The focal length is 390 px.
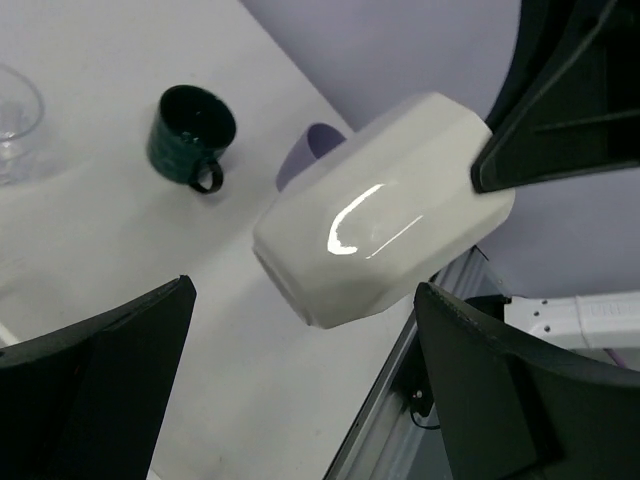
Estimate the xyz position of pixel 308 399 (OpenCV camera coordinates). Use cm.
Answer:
(-1.2, 18.9, 47.0)

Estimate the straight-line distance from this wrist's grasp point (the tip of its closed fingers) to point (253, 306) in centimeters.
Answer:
34.3

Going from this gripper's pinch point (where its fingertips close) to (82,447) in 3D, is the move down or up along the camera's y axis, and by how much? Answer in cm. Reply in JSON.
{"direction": "down", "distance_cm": 2.6}

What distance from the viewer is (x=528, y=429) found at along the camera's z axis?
0.070 meters

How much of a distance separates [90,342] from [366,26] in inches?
27.84

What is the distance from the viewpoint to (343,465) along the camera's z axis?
0.460m

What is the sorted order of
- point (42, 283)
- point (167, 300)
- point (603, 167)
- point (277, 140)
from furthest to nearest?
point (277, 140) → point (42, 283) → point (603, 167) → point (167, 300)

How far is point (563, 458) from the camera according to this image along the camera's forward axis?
0.063 metres

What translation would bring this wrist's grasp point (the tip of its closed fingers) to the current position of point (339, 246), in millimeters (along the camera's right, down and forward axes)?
(15, -16, 21)

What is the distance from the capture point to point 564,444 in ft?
0.200

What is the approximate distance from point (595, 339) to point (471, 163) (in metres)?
0.376

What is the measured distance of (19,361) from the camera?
72mm

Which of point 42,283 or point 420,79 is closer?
point 42,283

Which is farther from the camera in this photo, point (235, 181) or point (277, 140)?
point (277, 140)

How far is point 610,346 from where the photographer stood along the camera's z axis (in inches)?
16.81

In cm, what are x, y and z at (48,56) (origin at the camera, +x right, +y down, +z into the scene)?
(-32.1, -22.1, 45.9)

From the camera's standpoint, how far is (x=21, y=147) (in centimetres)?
40.3

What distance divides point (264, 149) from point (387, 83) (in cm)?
27.3

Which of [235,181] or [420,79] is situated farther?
[420,79]

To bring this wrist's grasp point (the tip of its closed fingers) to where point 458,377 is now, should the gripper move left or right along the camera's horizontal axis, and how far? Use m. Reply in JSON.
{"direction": "right", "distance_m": 0.044}

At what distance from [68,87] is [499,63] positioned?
0.593 meters

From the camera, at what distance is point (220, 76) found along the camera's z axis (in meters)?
0.602

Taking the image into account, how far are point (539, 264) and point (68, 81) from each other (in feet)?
2.674

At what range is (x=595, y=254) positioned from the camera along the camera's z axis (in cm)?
68.3

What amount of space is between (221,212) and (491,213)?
0.385 metres

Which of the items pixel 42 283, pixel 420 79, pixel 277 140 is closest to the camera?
pixel 42 283

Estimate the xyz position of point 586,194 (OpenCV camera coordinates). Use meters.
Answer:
(0.440, -0.079, 0.636)
